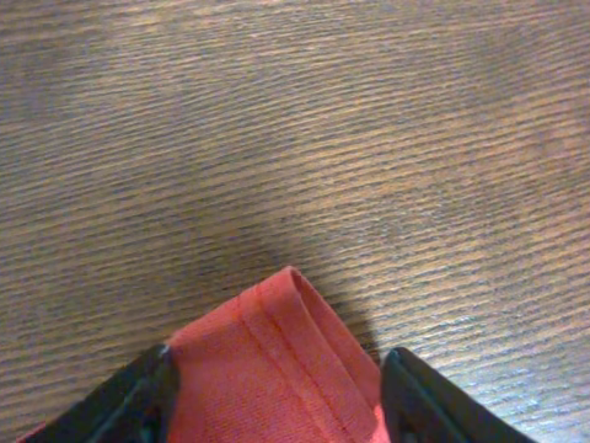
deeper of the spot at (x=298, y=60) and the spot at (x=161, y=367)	the spot at (x=298, y=60)
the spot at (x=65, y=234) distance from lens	10 centimetres
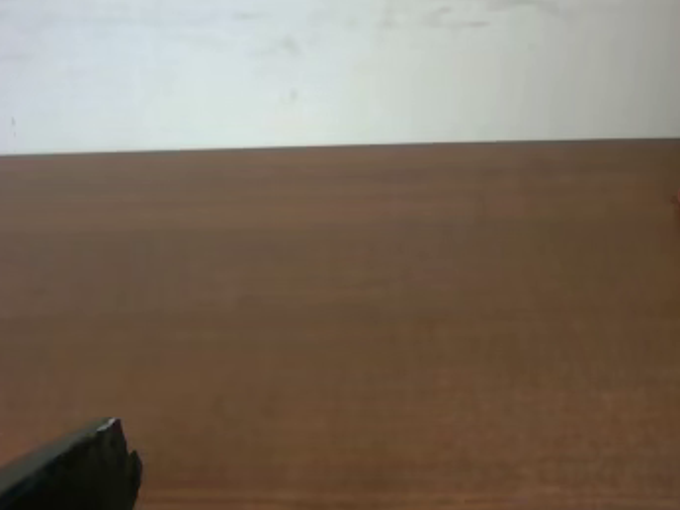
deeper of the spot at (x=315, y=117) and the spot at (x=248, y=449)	the spot at (x=315, y=117)
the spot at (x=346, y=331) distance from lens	39 centimetres
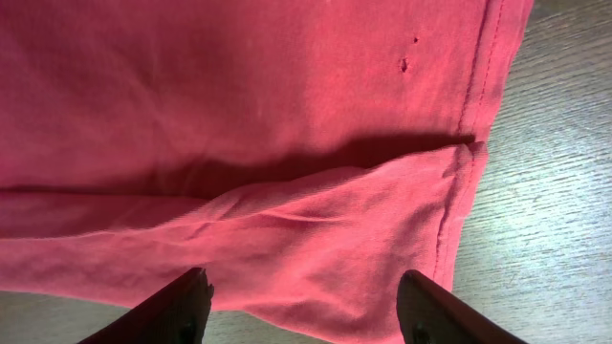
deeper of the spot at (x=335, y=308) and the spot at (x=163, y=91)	the spot at (x=335, y=308)
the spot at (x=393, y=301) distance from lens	18 centimetres
